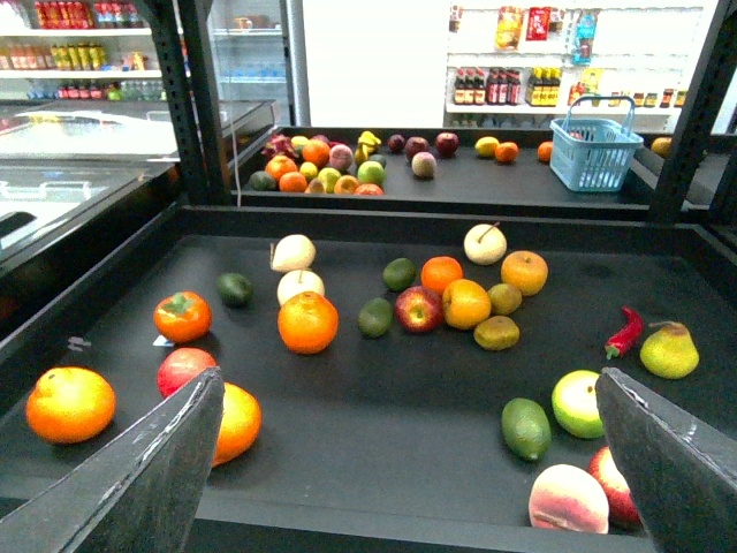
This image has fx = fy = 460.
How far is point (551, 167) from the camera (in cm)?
160.4
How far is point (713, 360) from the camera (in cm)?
70.9
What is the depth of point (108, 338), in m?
0.771
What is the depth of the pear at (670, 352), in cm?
66.3
